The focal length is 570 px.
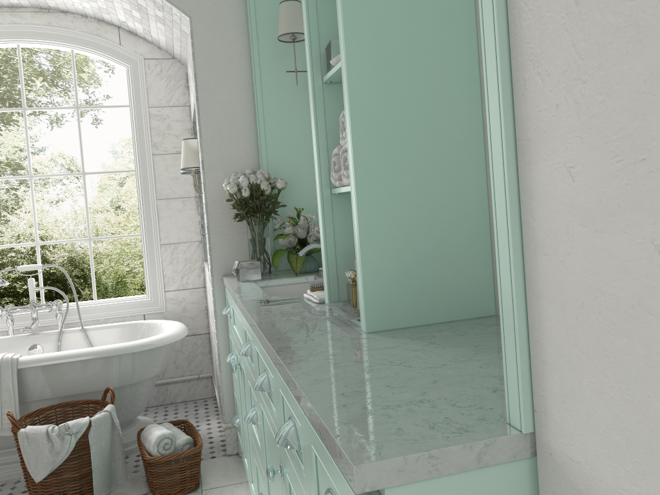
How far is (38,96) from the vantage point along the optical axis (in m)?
9.04

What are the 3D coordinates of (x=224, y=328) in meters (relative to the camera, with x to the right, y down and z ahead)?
(-0.66, 0.66, 3.59)

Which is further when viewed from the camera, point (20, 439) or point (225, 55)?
point (225, 55)

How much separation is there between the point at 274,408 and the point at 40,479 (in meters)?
1.87

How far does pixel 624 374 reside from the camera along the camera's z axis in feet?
2.39

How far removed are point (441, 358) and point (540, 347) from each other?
52 cm

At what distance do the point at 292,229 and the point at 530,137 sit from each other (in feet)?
8.40

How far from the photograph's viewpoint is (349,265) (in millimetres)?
2173

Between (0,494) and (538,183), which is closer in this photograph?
(538,183)

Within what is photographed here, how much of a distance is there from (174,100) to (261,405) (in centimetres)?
322

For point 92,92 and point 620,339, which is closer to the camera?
point 620,339

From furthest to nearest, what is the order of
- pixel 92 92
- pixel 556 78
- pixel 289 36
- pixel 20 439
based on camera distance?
1. pixel 92 92
2. pixel 289 36
3. pixel 20 439
4. pixel 556 78

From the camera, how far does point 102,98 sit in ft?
30.4

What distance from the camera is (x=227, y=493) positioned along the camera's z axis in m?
3.13

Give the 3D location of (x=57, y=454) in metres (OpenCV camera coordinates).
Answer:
(-1.38, 1.17, 2.89)

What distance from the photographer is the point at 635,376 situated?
71 centimetres

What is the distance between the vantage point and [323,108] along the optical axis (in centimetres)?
214

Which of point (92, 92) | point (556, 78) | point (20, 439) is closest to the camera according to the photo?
point (556, 78)

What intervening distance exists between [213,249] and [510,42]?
2877mm

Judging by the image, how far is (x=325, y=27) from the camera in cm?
214

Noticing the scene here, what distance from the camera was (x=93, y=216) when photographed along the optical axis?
9.27 m

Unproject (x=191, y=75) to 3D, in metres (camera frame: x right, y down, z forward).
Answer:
(-0.94, -1.00, 3.88)

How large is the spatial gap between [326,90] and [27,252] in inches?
332
